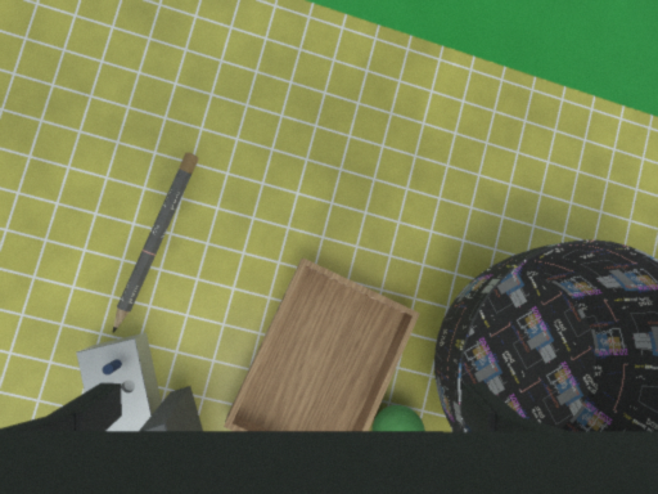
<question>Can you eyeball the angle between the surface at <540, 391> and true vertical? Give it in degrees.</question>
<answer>~90°</answer>
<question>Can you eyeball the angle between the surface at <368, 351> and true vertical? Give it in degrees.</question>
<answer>~90°</answer>
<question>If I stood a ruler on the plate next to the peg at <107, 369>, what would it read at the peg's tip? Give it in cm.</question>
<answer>~1.8 cm</answer>
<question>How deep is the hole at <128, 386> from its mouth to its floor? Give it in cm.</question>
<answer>~0.6 cm</answer>
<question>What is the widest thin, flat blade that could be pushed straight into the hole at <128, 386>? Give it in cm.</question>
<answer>~0.9 cm</answer>
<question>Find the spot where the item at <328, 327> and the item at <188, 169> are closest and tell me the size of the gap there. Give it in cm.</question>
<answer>~9.7 cm</answer>
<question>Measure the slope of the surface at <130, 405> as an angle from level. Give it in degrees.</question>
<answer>~0°</answer>
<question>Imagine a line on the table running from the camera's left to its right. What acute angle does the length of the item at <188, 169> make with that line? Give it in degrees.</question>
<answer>~68°</answer>
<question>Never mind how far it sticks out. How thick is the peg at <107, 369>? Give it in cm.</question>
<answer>~0.7 cm</answer>
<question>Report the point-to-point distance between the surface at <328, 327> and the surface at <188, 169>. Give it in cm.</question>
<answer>~16.0 cm</answer>
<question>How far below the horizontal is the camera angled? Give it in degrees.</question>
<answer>~82°</answer>
